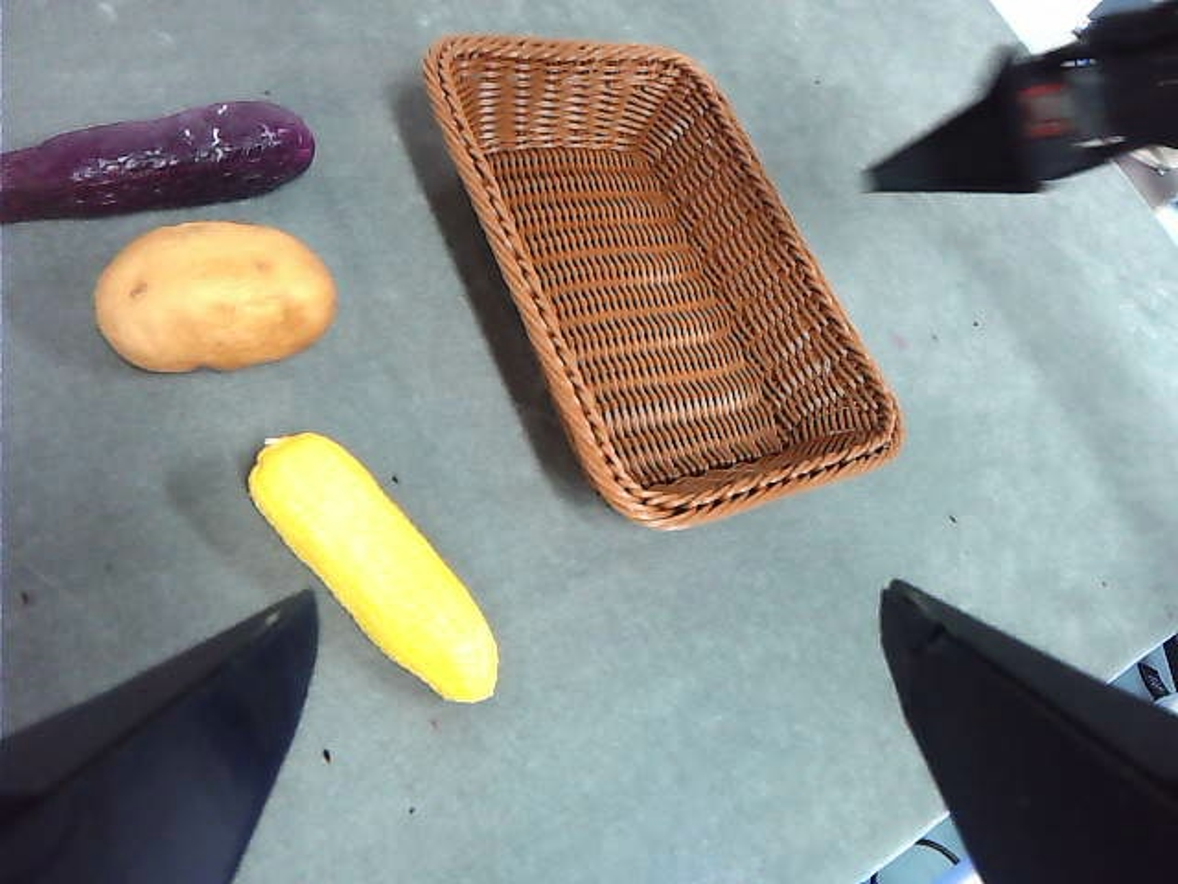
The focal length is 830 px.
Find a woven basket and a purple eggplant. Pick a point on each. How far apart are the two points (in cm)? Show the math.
Woven basket: pixel (737, 503), depth ≈ 38.3 cm
Purple eggplant: pixel (157, 155), depth ≈ 38.5 cm
Offset in the image plane ≈ 31.0 cm
Depth offset = 38.5 - 38.3 = 0.2 cm
Total distance = √(offset in the image plane² + depth offset²) = √(31.0² + 0.2²) = 31.0 cm
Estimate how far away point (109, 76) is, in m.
0.43
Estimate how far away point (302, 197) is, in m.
0.45
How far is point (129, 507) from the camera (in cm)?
34.0
